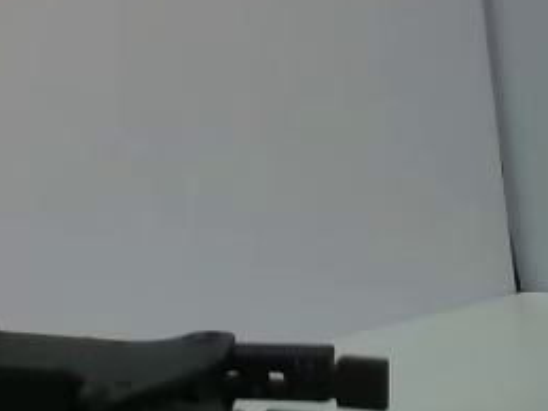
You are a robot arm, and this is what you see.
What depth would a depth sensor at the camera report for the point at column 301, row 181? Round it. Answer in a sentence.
The z-distance from the camera to the point at column 301, row 181 is 88cm.
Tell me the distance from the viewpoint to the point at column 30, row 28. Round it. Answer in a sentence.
The point at column 30, row 28 has a depth from the camera of 81cm.
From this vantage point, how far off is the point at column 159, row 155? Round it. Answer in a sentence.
The camera sees the point at column 159, row 155 at a depth of 84cm.
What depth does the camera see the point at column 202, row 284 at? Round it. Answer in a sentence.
The point at column 202, row 284 sits 86cm from the camera.
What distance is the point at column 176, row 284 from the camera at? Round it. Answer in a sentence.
In this image, the depth of the point at column 176, row 284 is roughly 85cm.
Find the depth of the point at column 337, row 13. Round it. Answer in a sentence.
As far as I can tell, the point at column 337, row 13 is 88cm from the camera.
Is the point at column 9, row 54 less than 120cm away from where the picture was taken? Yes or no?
yes
